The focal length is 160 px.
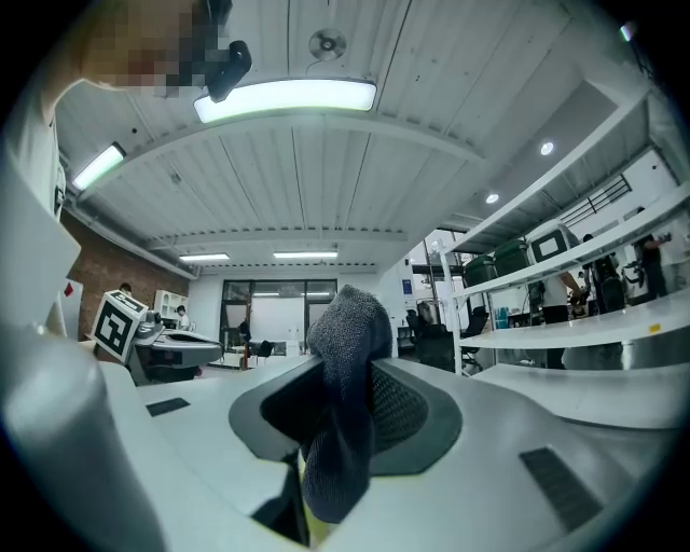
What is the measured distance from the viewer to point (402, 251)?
11.410 ft

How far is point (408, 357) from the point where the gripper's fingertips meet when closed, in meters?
4.473

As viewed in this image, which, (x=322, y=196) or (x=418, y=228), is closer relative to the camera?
(x=322, y=196)

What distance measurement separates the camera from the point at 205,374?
2.915 metres

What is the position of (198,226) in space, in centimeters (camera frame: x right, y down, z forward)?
(-268.8, -92.0, 237.1)

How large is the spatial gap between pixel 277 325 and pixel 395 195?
170.98 inches

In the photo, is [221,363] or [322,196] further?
[221,363]

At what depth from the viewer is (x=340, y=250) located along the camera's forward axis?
386.8 cm

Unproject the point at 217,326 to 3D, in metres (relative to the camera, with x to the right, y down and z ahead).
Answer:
(-3.751, 1.458, 4.020)

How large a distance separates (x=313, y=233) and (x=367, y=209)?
40.90 inches

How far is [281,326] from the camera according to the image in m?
4.450

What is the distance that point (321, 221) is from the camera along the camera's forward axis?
2.672 metres

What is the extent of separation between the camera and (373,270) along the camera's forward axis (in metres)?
4.908

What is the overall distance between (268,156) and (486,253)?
2.656m

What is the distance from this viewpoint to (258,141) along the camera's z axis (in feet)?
4.059

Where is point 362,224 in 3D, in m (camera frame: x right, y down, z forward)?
(0.324, -0.925, 2.835)

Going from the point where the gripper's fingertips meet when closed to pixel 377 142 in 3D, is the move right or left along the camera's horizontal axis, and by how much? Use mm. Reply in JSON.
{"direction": "right", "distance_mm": 342}

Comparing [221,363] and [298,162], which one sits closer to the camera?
[298,162]

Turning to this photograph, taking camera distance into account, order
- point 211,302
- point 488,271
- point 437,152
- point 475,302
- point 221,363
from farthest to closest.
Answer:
point 475,302, point 211,302, point 221,363, point 437,152, point 488,271

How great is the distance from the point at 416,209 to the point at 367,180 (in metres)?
1.048

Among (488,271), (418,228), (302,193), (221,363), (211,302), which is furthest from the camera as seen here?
(211,302)

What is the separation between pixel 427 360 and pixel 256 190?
125.06 inches

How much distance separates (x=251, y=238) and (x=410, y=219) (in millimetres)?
2837

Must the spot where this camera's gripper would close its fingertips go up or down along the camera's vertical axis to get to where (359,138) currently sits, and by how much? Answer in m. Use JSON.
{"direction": "up", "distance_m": 1.406}

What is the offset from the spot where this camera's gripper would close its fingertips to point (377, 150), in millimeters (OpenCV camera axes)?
(356, -1378, 1347)

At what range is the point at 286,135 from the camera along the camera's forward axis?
1.228 m

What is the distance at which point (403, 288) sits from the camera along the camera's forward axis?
488.5 cm
